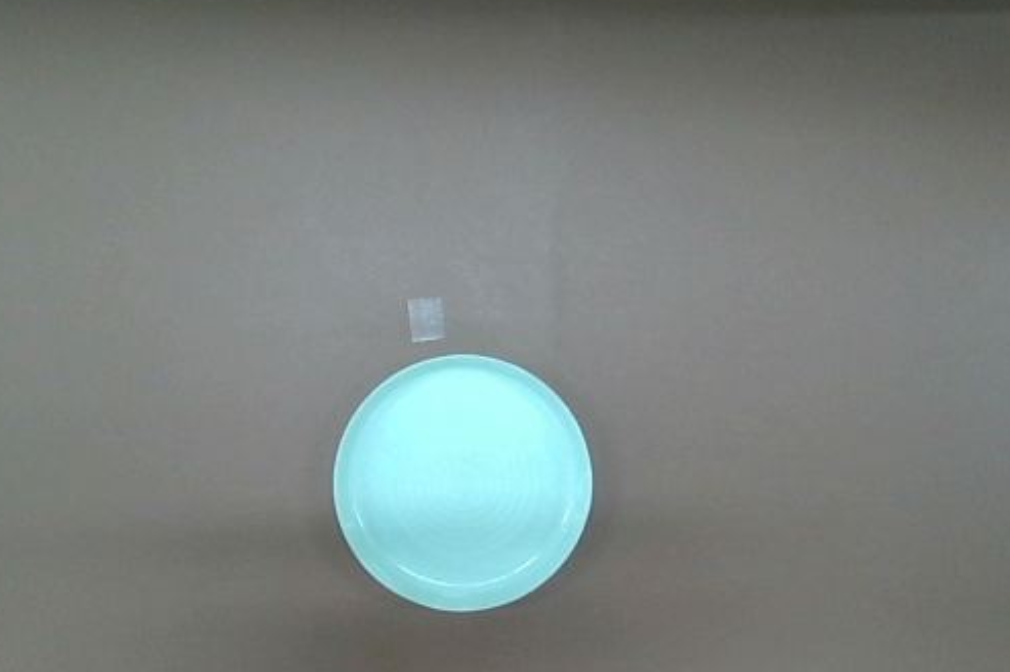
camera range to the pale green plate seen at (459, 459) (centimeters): 58.1
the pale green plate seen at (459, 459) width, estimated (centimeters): 18.4
